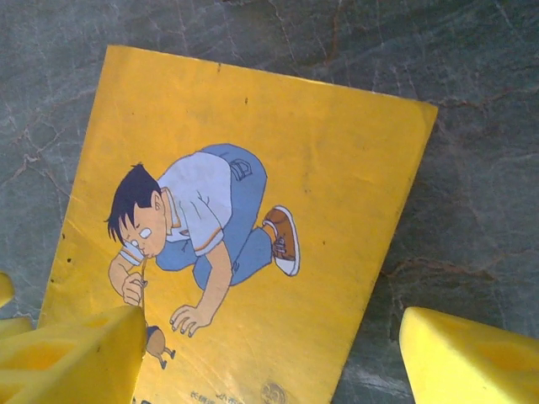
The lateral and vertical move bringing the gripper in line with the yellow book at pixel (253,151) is 0.3 inches left and 1.4 inches up.
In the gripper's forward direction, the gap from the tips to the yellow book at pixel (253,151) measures 1.7 inches.
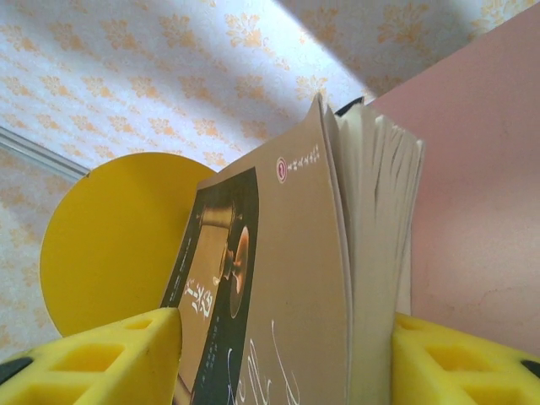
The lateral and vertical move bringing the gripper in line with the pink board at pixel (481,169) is 3.6 inches right and 0.9 inches up.
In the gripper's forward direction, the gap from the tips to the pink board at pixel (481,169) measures 2.6 inches.
